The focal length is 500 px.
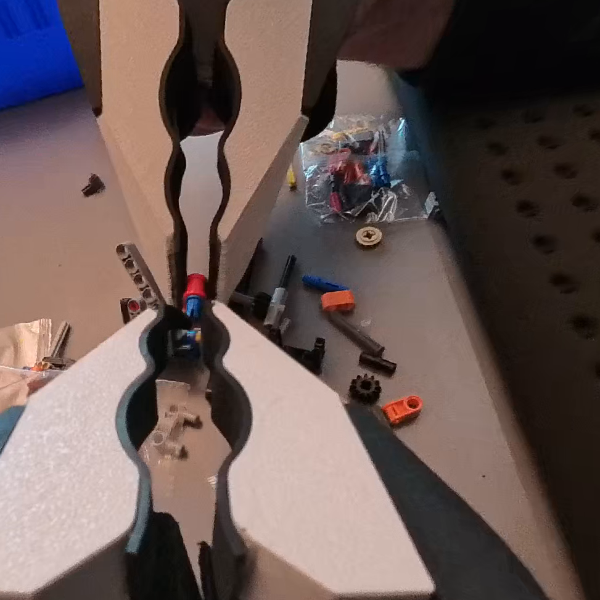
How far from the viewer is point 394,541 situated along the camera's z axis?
71mm

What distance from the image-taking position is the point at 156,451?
214 mm

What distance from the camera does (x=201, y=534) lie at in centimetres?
19.3

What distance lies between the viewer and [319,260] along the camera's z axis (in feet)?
0.921

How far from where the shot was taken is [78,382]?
9.2cm

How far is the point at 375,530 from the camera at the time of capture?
7.2cm

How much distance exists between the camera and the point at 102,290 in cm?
27.5

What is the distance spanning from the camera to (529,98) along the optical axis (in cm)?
31.4

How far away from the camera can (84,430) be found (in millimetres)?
80
